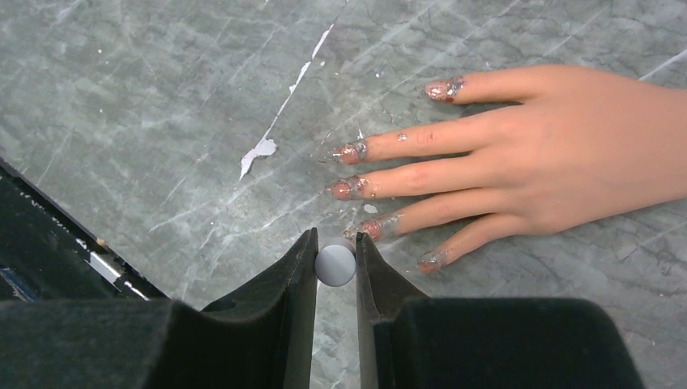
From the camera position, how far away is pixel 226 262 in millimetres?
239

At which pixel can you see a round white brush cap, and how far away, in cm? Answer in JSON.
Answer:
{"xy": [335, 266], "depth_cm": 13.8}

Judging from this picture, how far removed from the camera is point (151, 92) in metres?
0.251

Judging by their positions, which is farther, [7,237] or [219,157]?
[7,237]

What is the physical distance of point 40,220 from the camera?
0.271 meters

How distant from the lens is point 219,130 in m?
0.239

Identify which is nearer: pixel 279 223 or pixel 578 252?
pixel 578 252

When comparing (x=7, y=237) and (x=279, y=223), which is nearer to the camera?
(x=279, y=223)

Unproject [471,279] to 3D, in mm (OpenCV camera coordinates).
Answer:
(71, 51, 205)

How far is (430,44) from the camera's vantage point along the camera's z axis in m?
0.209

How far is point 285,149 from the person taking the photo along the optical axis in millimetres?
229

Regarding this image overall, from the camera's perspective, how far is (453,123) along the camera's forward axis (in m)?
0.183

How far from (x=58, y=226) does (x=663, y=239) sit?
1.312 feet

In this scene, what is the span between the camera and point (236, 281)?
23.7 centimetres

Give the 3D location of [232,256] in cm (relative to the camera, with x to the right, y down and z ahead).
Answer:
(-8.0, 4.3, 23.8)

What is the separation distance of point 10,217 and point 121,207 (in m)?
0.104

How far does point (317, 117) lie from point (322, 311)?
0.124m

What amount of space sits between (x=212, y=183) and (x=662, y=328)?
277mm
